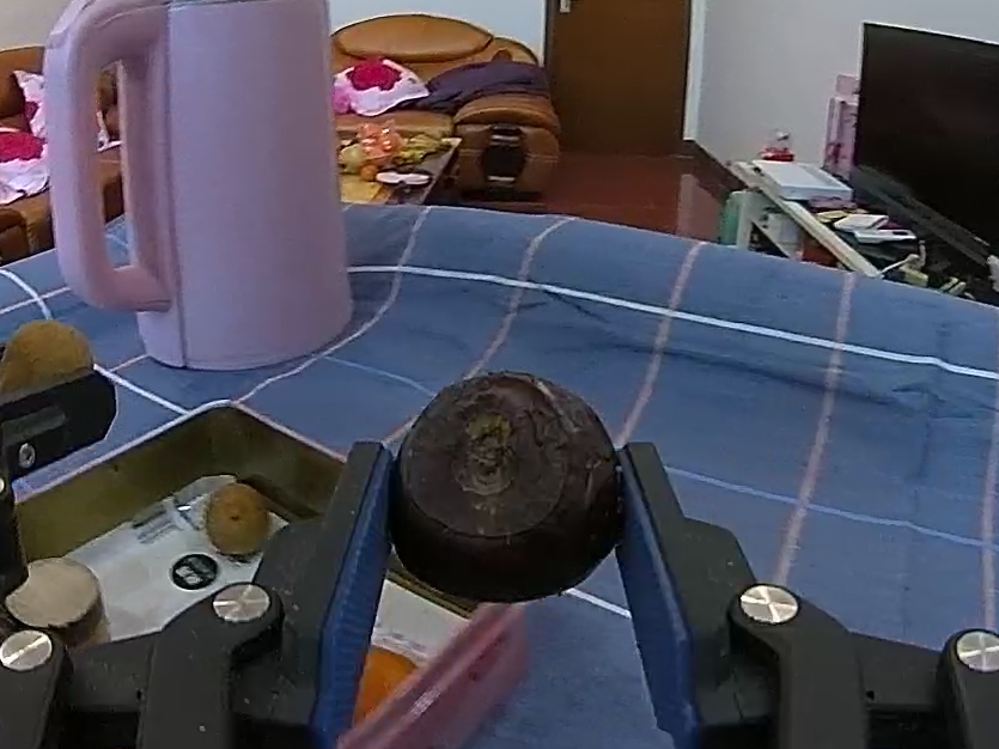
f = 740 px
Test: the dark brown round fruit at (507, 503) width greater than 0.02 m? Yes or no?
yes
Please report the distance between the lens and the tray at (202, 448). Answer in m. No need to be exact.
0.27 m
